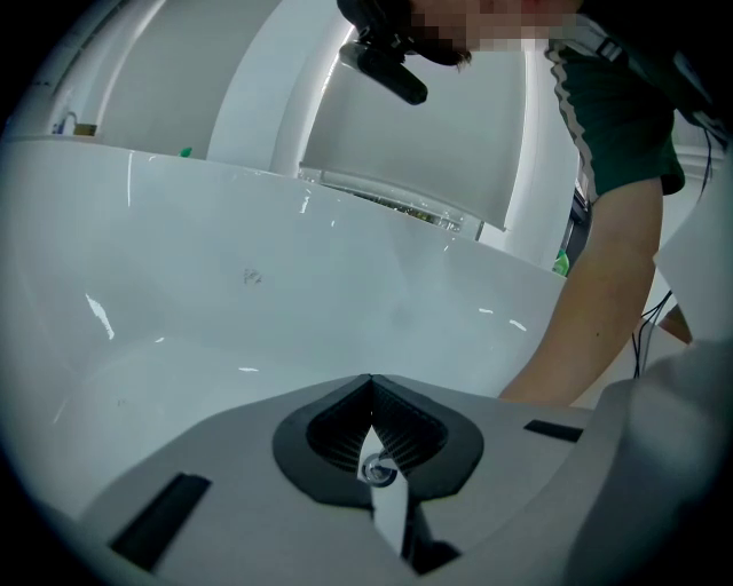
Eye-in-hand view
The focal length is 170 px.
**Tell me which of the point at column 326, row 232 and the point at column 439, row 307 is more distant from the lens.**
point at column 439, row 307

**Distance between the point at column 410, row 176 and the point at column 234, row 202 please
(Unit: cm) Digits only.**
47.6

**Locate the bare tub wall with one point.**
column 288, row 287

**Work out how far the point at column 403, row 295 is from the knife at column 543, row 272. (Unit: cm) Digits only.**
Knife not visible.

